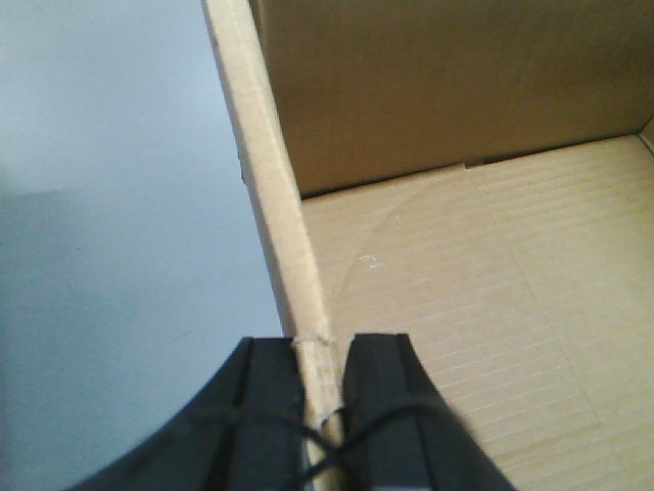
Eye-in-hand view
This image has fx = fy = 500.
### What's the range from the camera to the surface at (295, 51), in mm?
about 242 millimeters

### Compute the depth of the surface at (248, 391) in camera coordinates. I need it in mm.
about 89 millimeters

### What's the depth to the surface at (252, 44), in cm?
about 13.6 centimeters

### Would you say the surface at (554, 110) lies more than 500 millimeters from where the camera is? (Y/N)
N

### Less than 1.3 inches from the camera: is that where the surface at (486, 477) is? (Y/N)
N

